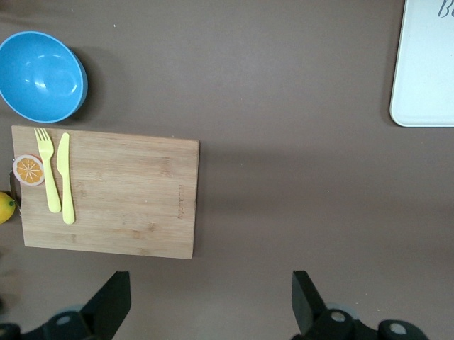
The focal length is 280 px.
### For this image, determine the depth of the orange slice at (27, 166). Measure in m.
0.489 meters

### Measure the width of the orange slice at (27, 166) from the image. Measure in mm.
54 millimeters

